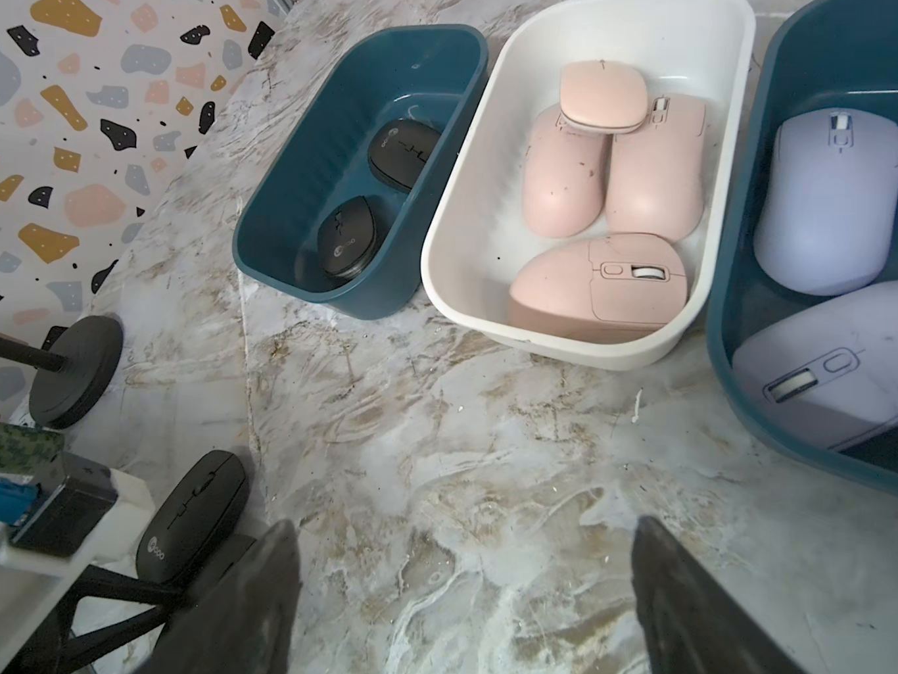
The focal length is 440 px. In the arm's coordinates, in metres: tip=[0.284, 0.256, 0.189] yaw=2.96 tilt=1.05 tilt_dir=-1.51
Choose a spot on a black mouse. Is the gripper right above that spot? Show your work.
Black mouse: pixel (400, 150)
Spot straight below the gripper: (596, 562)
Error right in the image ~ -0.118 m
Error up in the image ~ 0.286 m
Image right, in the arm's axes = (cos(yaw), sin(yaw)) = (cos(2.96), sin(2.96)) = (-0.984, 0.181)
Image up, in the arm's axes = (-sin(yaw), cos(yaw)) = (-0.181, -0.984)
Move = error right * image right + error up * image up = -0.118 * (-0.984, 0.181) + 0.286 * (-0.181, -0.984) = (0.064, -0.303) m
Target = tip + move = (0.284, 0.256) + (0.064, -0.303) = (0.348, -0.047) m
Distance to move = sqrt(0.064**2 + (-0.303)**2) = 0.310 m
Lined up (within 0.02 m)? 0.310 >= 0.02, so no
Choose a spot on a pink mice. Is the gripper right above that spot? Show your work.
Pink mice: pixel (601, 289)
Spot straight below the gripper: (596, 562)
Error right in the image ~ 0.027 m
Error up in the image ~ 0.125 m
Image right, in the arm's axes = (cos(yaw), sin(yaw)) = (cos(2.96), sin(2.96)) = (-0.984, 0.181)
Image up, in the arm's axes = (-sin(yaw), cos(yaw)) = (-0.181, -0.984)
Move = error right * image right + error up * image up = 0.027 * (-0.984, 0.181) + 0.125 * (-0.181, -0.984) = (-0.049, -0.118) m
Target = tip + move = (0.284, 0.256) + (-0.049, -0.118) = (0.235, 0.138) m
Distance to move = sqrt((-0.049)**2 + (-0.118)**2) = 0.128 m
Lined up (within 0.02 m)? 0.128 >= 0.02, so no
